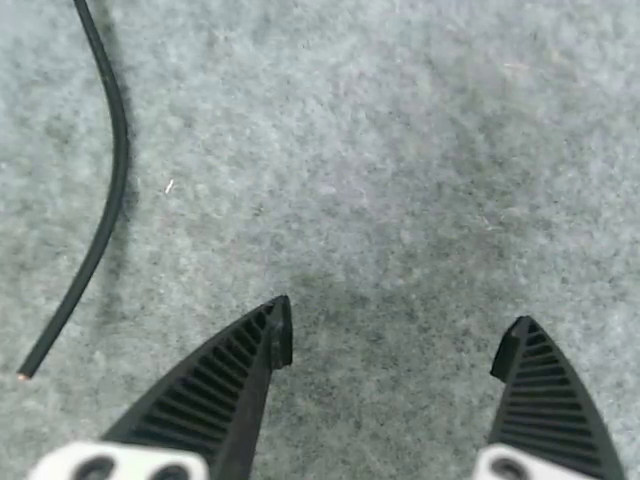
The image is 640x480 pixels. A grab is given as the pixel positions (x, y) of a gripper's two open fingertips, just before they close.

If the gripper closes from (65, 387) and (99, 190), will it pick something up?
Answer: No

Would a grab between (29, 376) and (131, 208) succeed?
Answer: No

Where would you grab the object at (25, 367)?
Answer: [[35, 281], [120, 311]]

